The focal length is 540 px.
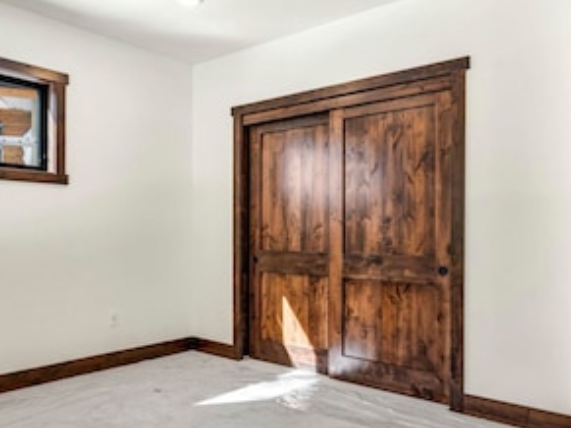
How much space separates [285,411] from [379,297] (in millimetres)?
1097

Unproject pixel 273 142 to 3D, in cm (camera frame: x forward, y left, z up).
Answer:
(457, 13, 59)

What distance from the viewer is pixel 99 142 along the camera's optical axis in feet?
13.7

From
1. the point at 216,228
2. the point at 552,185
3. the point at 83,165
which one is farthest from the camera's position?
the point at 216,228

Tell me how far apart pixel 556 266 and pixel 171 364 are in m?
2.85

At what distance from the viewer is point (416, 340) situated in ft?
12.1

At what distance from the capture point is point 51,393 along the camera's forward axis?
11.2 ft

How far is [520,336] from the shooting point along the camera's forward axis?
328 cm

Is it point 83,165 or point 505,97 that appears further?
point 83,165

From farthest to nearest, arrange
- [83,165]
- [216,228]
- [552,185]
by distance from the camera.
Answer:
[216,228] > [83,165] > [552,185]

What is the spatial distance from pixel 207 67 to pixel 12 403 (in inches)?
128

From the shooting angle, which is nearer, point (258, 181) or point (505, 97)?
point (505, 97)

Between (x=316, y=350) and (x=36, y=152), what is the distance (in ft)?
8.64

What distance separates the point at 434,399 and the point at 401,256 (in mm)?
961

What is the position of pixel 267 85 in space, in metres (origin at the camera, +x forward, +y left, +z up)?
(4.51, 0.18, 1.04)

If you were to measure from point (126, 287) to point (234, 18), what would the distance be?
2.25 metres

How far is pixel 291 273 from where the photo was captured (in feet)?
14.5

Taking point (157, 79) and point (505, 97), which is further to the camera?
point (157, 79)

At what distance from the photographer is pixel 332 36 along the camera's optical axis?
4159 millimetres

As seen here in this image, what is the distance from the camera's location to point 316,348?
424 centimetres

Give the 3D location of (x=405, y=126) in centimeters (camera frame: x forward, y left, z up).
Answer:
(383, -78, 58)

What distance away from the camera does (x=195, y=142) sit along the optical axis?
4.98m

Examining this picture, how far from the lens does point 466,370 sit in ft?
11.2
